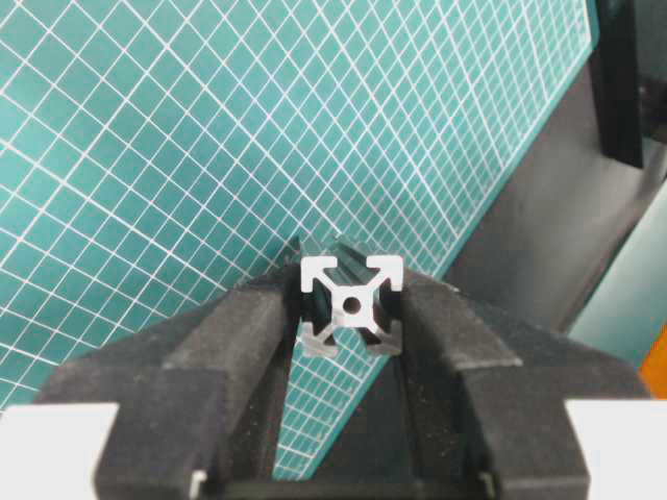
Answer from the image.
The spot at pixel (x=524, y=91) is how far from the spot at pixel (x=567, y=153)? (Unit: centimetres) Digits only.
6.1
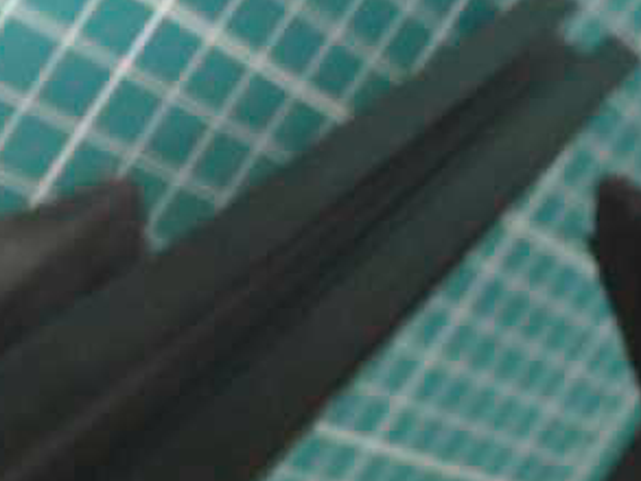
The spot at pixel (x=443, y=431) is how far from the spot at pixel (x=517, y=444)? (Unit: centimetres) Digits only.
2.5
